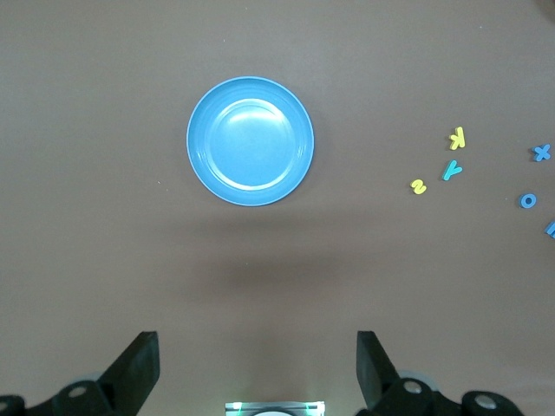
Estimate how much forward motion is left before the fingertips draw level with the blue plate at (250, 141).
38.8 cm

Vertical offset of the blue plate at (250, 141) w.r.t. gripper axis, gripper frame.
up 14.1 cm

Horizontal alignment with the blue plate at (250, 141) requires moving which way, left or right?
left

